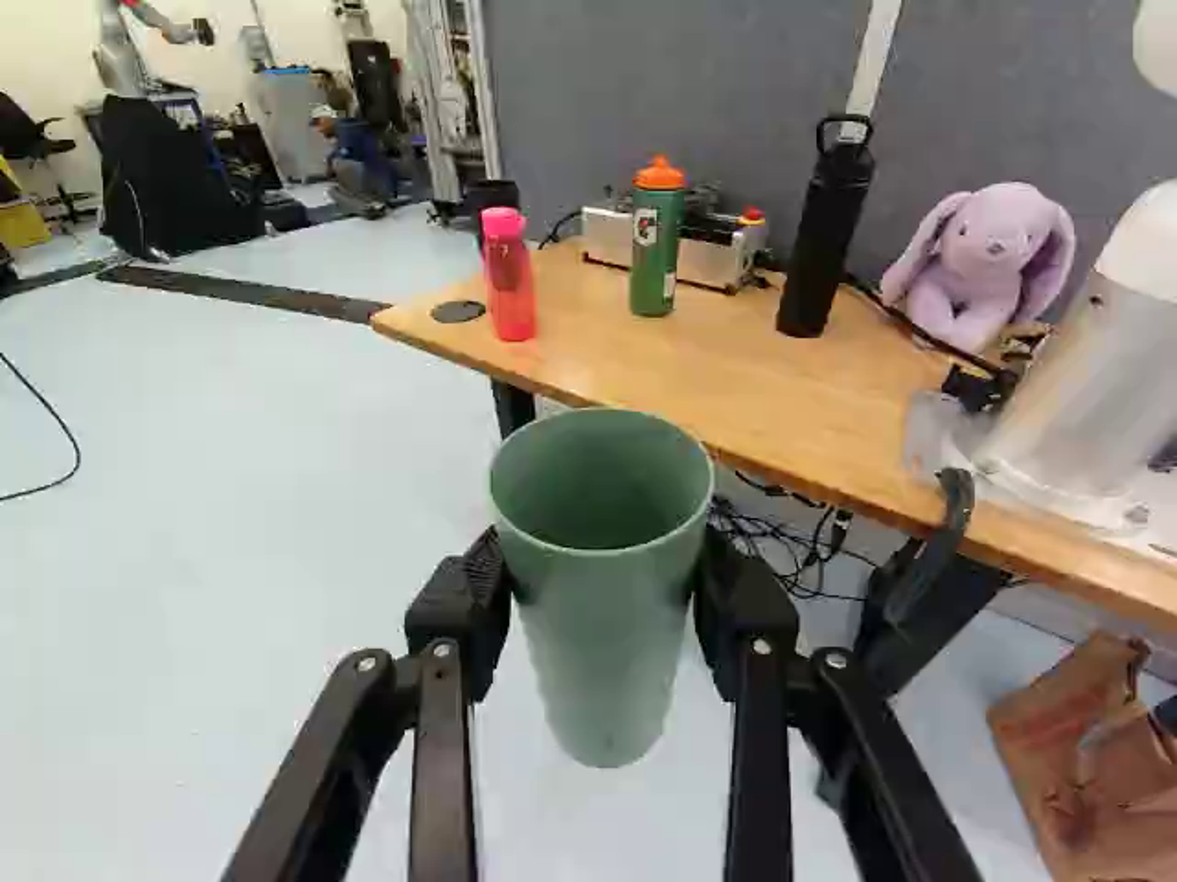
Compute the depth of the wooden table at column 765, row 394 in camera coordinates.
0.543 m

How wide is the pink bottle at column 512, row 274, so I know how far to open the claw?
0.059 m

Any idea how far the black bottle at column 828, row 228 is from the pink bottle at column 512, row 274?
0.417 m

